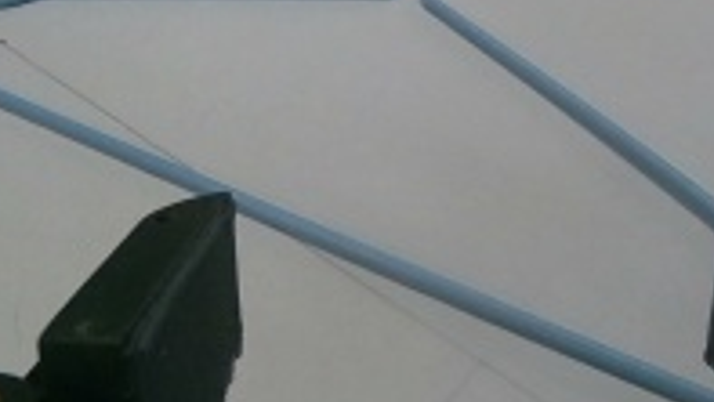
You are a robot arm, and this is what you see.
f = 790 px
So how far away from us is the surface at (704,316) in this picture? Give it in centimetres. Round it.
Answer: The depth is 18 cm.
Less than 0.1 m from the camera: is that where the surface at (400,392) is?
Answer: No.
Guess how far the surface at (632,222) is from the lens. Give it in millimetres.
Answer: 200 mm from the camera.
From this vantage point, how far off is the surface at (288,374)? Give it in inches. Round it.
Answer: It's 7 in away.
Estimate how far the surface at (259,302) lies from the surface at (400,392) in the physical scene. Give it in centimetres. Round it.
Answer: approx 4 cm
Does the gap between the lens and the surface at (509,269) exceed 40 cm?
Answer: No.
